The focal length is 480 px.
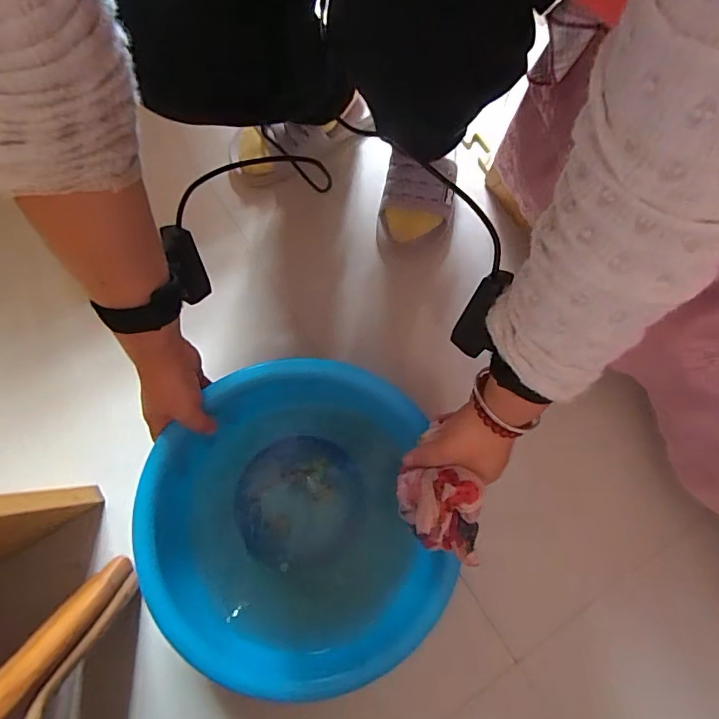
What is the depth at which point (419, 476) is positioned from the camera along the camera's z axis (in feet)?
1.417

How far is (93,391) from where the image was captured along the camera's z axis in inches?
26.18

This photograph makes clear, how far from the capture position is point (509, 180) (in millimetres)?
658

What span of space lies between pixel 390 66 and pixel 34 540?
2.650ft

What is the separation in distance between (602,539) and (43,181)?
31.48 inches

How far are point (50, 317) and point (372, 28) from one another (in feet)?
1.894

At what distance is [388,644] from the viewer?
1.673 feet

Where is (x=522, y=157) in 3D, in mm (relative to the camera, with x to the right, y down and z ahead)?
(205, -254, 604)

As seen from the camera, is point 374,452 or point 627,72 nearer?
point 627,72

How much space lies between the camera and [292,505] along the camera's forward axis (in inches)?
22.15

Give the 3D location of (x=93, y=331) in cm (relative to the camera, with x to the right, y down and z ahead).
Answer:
(-38.1, -4.0, 68.7)

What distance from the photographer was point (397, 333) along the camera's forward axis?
70.1cm

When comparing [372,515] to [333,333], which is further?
[333,333]

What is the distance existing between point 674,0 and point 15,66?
28.7 cm

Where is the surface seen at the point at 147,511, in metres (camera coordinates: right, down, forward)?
(-0.213, 0.152, 0.483)

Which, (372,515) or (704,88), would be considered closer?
(704,88)

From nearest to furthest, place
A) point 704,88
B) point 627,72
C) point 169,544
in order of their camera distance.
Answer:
1. point 704,88
2. point 627,72
3. point 169,544

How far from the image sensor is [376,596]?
1.739 ft

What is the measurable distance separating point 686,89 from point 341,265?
540 mm

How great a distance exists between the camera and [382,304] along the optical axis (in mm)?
697

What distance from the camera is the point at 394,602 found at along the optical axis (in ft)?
1.719

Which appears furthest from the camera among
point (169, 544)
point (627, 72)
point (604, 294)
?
point (169, 544)

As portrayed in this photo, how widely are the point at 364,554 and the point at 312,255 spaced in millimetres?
410
